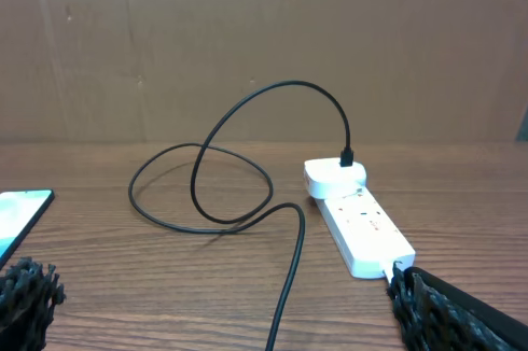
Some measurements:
[request] Does the end effector need a leftward or rightward shift to align with the black plug at 346,162? Answer in a sentence.
[reply] With respect to the fingers, the black plug at 346,162 is located on the right.
[request] How far ahead along the tool axis is the black plug at 346,162 from the TCP? Answer in a sentence.
[reply] Measured along the approach axis, the fingertips are short of the black plug at 346,162 by 12 inches.
